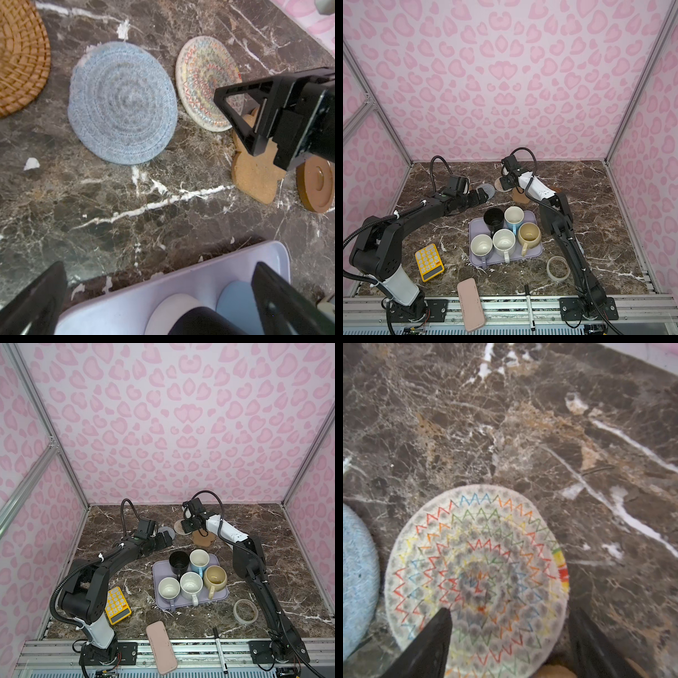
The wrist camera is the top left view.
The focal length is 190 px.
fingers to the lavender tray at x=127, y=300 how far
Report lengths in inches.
4.1
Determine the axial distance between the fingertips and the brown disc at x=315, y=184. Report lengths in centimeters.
21.5
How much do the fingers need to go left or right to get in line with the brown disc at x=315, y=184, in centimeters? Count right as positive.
+27.5
